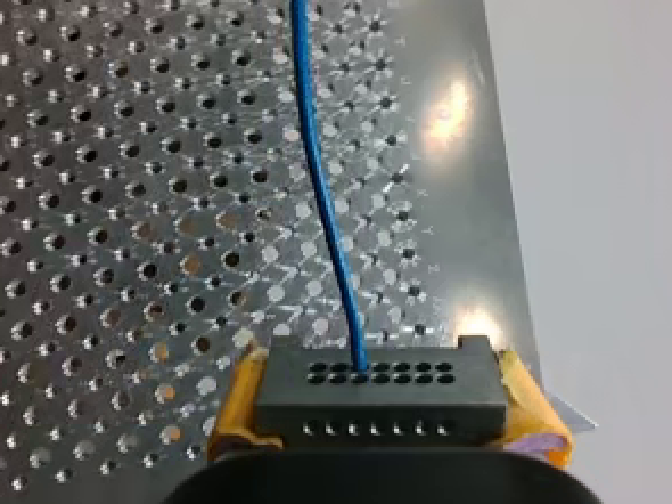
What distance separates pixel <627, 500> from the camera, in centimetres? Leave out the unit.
37.4
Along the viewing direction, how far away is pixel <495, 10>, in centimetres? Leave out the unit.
38.1
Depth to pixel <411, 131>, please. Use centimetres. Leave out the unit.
36.3
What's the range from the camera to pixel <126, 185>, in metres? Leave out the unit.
0.344
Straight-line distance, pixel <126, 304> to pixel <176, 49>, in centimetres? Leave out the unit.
13.0
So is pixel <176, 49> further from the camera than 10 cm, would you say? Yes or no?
Yes.
